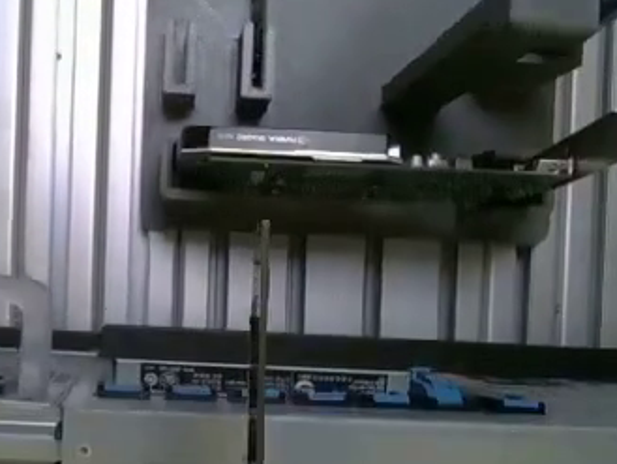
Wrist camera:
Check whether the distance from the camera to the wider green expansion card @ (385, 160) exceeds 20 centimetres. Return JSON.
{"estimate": true}
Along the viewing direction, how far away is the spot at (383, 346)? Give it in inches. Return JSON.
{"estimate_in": 14.4}
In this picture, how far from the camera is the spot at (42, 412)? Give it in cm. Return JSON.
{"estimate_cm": 18.8}
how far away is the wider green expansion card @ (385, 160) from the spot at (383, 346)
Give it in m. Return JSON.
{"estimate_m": 0.104}
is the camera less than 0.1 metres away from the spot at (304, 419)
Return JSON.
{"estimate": false}
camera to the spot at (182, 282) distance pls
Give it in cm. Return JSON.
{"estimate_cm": 36.7}
